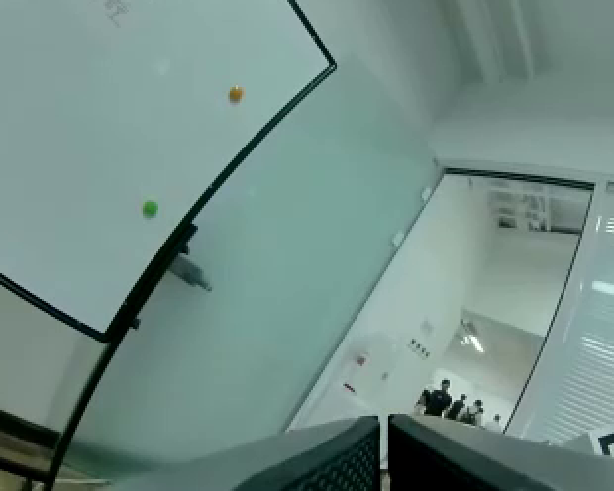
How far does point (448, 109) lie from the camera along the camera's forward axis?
2002 mm

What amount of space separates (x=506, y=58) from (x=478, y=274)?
202.3cm

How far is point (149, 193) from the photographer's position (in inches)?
24.70

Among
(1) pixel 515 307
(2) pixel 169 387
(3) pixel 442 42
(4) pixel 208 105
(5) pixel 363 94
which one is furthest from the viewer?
(1) pixel 515 307

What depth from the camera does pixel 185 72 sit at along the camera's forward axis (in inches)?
24.03

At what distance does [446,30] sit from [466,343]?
3.105 meters

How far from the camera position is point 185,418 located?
1.196 m

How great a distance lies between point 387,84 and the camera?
65.20 inches

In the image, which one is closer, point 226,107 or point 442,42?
point 226,107

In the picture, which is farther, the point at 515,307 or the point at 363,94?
the point at 515,307

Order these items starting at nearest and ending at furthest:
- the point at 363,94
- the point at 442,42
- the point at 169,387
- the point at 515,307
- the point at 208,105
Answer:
1. the point at 208,105
2. the point at 169,387
3. the point at 363,94
4. the point at 442,42
5. the point at 515,307

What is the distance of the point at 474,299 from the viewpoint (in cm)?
267.2

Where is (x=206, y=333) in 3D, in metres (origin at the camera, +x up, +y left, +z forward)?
(-0.357, 0.424, 1.219)

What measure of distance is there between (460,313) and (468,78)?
217.3 cm

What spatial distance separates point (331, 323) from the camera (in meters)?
1.474

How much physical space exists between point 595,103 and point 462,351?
8.984 feet

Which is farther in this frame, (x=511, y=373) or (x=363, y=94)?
(x=511, y=373)

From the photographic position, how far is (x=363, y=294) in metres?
1.533

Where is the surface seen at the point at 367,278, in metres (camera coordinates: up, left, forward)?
(-0.170, -0.312, 1.532)

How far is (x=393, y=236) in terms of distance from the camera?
157.8 centimetres

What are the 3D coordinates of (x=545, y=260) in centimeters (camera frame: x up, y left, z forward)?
(-10.4, -233.4, 236.9)

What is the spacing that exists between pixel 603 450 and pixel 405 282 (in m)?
2.005

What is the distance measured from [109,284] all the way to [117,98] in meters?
0.376
